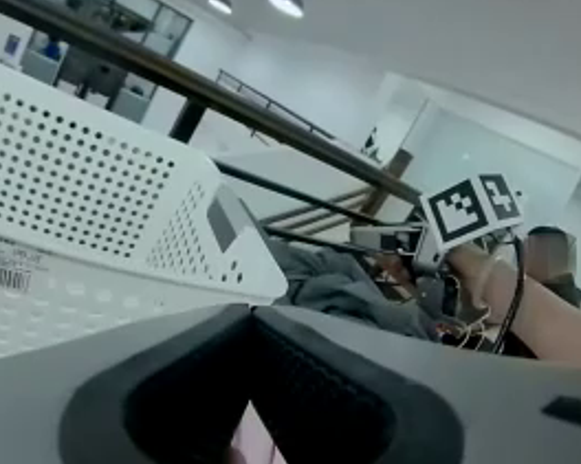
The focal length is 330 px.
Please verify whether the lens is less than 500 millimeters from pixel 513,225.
yep

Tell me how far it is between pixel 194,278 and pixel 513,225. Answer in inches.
They're about 12.4 inches apart.

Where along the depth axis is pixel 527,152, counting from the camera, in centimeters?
Approximately 423.1 centimeters.

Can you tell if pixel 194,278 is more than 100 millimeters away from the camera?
yep

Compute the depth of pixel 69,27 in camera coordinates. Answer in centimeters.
About 56.7 centimeters from the camera.

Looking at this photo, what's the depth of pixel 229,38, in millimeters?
I'd estimate 5941 millimeters.

